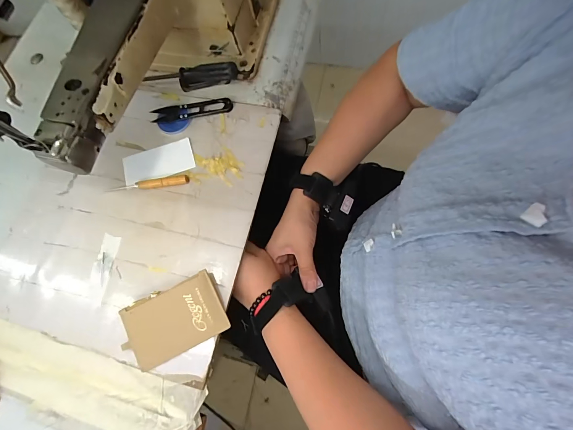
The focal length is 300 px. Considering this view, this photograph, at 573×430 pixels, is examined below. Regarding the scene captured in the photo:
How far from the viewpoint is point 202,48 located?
0.437 m

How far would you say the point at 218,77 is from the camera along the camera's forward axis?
433mm

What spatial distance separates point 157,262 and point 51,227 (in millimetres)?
159

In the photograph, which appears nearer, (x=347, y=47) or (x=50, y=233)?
(x=50, y=233)

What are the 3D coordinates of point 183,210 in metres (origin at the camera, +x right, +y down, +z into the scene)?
(-0.138, -0.006, 0.395)

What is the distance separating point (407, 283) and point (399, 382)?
0.127m

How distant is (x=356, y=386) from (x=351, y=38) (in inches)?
50.02

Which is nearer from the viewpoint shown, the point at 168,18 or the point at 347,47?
the point at 168,18

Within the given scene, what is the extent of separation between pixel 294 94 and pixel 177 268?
1.021 ft

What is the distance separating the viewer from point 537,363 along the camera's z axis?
0.168 metres

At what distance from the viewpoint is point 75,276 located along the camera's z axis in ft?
1.223

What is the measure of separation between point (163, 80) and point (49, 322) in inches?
14.36

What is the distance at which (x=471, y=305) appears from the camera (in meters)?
0.207

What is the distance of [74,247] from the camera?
385 millimetres

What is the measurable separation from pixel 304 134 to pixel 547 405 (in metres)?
0.537

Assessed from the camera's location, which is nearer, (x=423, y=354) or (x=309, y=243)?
(x=423, y=354)

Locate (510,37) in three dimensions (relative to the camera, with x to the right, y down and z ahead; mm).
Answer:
(196, -155, 258)

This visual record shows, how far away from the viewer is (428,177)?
0.902 ft

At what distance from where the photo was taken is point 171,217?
392mm

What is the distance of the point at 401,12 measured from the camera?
110.7cm

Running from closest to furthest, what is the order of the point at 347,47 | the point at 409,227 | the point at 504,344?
the point at 504,344, the point at 409,227, the point at 347,47

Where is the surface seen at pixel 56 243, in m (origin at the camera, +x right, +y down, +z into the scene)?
(-0.303, 0.037, 0.388)

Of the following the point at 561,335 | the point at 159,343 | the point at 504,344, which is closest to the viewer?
the point at 561,335
